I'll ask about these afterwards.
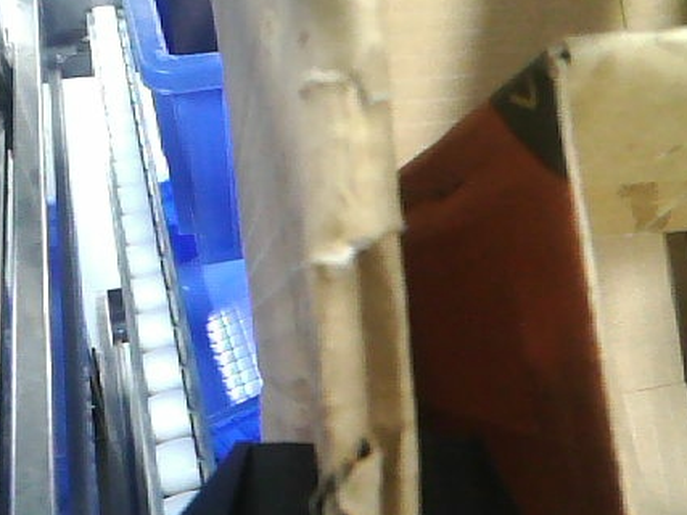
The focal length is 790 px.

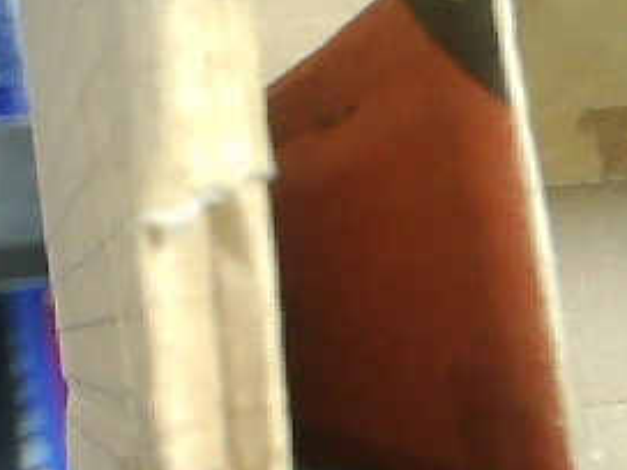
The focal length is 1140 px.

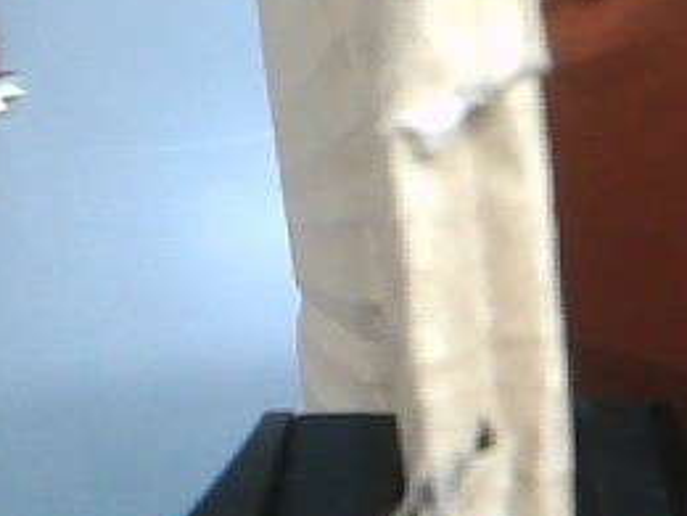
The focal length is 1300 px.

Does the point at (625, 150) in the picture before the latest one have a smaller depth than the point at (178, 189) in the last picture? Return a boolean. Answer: True
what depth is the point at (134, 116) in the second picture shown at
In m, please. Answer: 0.08
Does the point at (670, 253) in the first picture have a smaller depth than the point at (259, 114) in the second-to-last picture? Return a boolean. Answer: False
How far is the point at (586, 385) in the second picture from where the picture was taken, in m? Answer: 0.29
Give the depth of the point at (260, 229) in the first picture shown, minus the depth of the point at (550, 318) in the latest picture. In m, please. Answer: 0.06
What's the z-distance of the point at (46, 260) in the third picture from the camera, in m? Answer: 1.12
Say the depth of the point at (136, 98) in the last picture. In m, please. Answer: 1.15
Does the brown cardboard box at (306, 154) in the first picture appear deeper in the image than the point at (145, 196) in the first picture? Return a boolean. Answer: False
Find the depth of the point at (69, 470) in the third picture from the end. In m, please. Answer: 0.45
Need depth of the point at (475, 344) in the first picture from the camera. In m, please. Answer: 0.14
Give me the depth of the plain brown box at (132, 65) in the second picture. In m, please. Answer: 0.08
